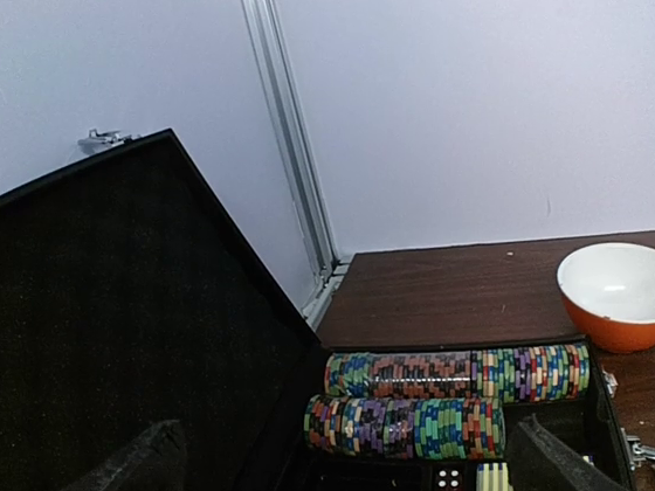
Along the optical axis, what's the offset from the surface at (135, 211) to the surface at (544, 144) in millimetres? It's 189 mm deeper.
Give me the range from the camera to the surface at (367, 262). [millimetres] 507 mm from the camera.
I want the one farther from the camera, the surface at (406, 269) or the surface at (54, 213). That's the surface at (406, 269).
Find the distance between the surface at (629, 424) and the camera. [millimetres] I'd estimate 187 mm.
